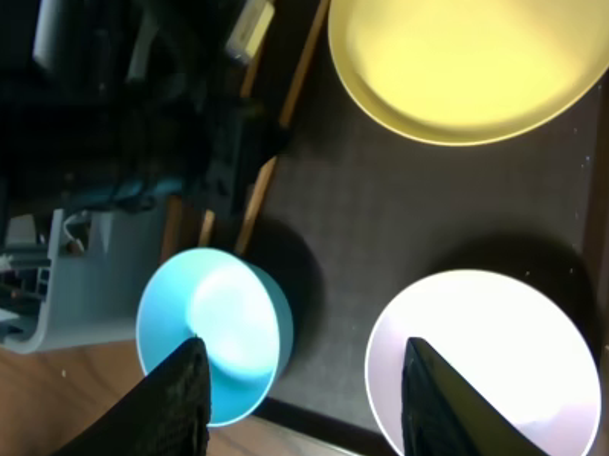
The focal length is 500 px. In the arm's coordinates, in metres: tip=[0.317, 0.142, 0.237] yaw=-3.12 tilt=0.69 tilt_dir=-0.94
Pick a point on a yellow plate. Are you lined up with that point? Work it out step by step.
Yellow plate: at (478, 28)
Where the gripper would land if lowered vertically: (460, 300)
Gap right in the image ≈ 0.015 m
Gap up in the image ≈ 0.175 m
Image right, in the arm's axes = (cos(yaw), sin(yaw)) = (cos(-3.12), sin(-3.12)) = (-1.000, -0.022)
Image up, in the arm's axes = (-sin(yaw), cos(yaw)) = (0.022, -1.000)
Move = gap right × image right + gap up × image up = 0.015 × (-1.000, -0.022) + 0.175 × (0.022, -1.000) = (-0.011, -0.175) m
New position = tip + move = (0.317, 0.142) + (-0.011, -0.175) = (0.306, -0.033) m
Length of the move = √((-0.011)² + (-0.175)²) = 0.175 m
Lined up (within 0.02 m)? 0.175 ≥ 0.02, so no
